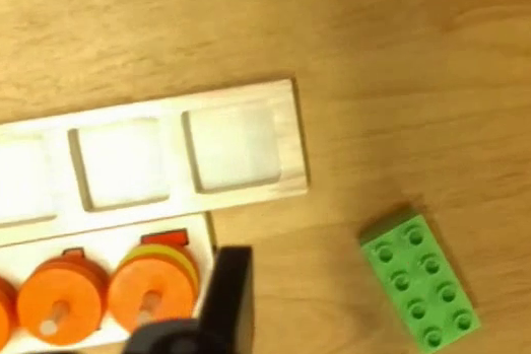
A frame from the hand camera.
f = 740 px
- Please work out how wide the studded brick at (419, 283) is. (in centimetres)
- 3cm
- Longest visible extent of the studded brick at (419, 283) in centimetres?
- 7cm
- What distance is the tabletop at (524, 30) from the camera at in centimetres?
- 35cm
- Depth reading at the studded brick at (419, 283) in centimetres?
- 35cm
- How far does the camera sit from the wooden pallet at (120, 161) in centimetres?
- 34cm
